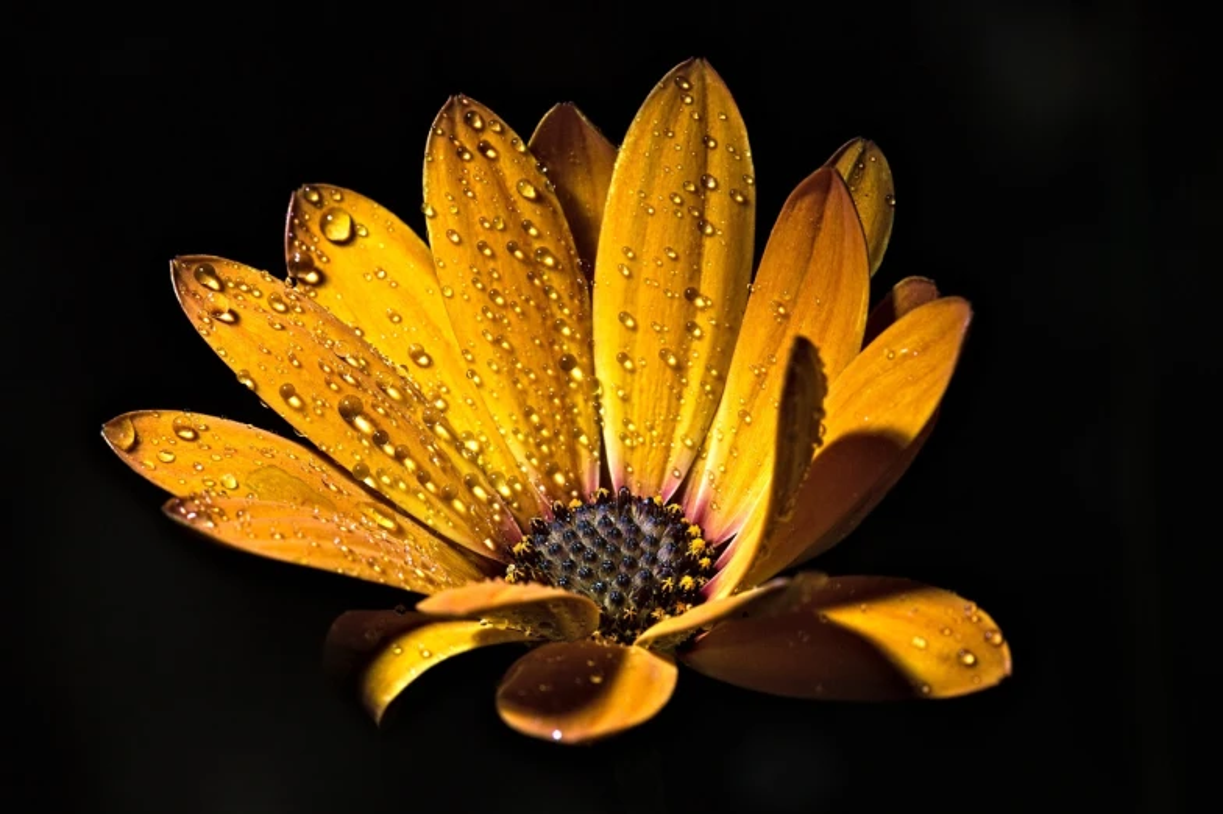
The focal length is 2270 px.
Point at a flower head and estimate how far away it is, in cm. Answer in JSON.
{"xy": [584, 417], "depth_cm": 15.2}
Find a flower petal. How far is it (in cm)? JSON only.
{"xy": [673, 275], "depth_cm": 14.4}
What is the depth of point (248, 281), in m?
0.138
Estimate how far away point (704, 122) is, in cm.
14.1
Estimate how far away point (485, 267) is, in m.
0.144
